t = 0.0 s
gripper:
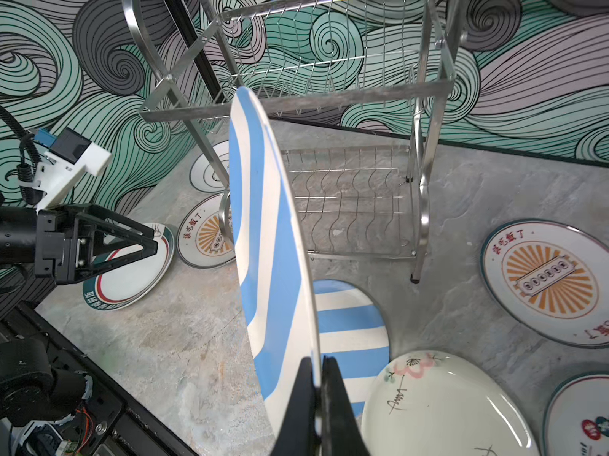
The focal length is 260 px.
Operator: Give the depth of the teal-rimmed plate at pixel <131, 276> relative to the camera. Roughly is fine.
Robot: ~58cm.
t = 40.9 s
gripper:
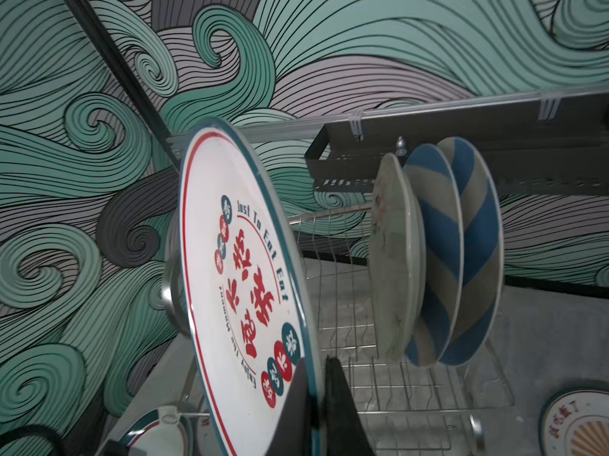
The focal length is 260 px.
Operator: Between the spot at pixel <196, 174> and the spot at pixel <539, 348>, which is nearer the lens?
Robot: The spot at pixel <196, 174>.
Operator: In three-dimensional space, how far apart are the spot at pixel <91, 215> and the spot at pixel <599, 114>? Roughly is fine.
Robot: ~93cm.
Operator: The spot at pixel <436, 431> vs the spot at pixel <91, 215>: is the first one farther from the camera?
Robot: Nope.
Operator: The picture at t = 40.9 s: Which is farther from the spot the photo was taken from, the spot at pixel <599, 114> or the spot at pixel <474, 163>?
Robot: The spot at pixel <599, 114>.
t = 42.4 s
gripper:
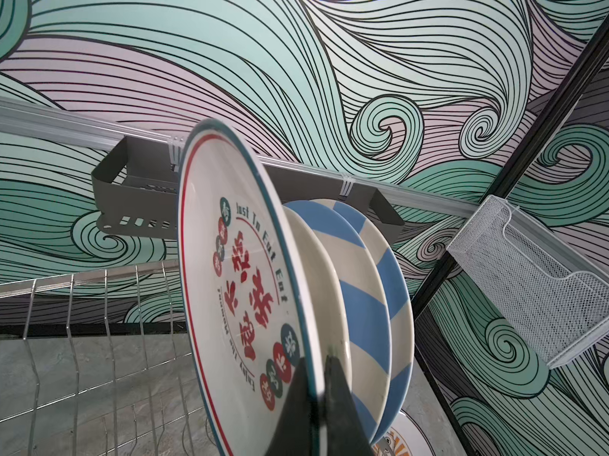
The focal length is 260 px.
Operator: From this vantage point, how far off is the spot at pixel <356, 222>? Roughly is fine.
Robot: ~20cm.
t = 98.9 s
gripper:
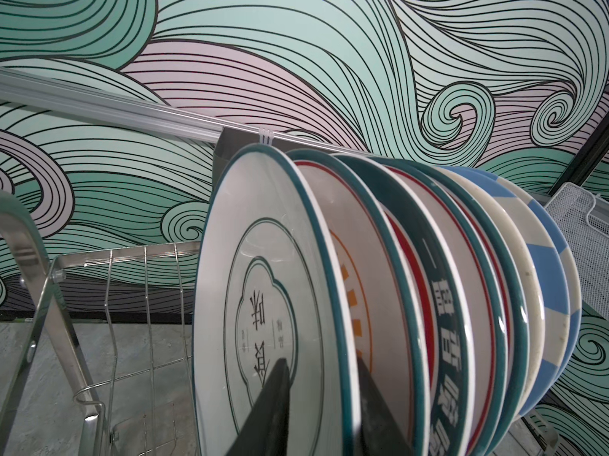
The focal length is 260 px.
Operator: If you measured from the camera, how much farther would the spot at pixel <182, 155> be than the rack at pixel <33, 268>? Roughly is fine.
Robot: ~25cm.
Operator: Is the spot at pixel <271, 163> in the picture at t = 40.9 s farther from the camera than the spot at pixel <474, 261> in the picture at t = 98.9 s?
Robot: Yep.
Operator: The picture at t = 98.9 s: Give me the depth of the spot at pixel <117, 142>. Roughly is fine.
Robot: ~40cm.
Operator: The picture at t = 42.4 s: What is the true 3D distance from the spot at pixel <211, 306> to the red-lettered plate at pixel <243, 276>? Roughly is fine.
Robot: ~5cm.
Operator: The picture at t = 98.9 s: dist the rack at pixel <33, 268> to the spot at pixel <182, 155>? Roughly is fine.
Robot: ~28cm.
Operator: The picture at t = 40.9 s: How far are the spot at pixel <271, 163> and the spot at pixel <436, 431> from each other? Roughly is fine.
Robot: ~62cm.
